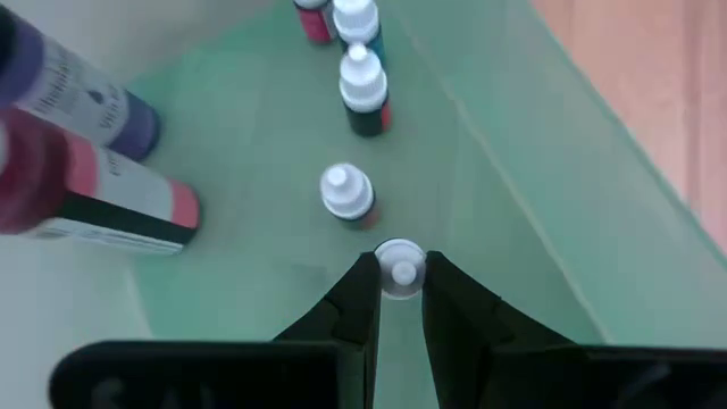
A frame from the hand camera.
From where the picture was taken, the spot at pixel 9,117 is about 9.2 centimetres away.
The range from the camera to the spot at pixel 608,158 is 15.5 centimetres.
In camera coordinates, the spot at pixel 708,131 has a depth of 15.3 centimetres.
Of the spot at pixel 471,71 and the spot at pixel 457,368, the one nearer the lens is the spot at pixel 457,368.
Ranking the spot at pixel 139,40 and the spot at pixel 316,270 by depth, the farther comes out as the spot at pixel 139,40.
The real-world distance between the spot at pixel 316,270 and the spot at pixel 608,158 is approximately 13.4 centimetres.
Going straight from the spot at pixel 708,131 to the spot at pixel 471,71 covers 10.1 centimetres.
The distance from the spot at pixel 9,117 to the spot at pixel 457,368 is 12.3 centimetres.
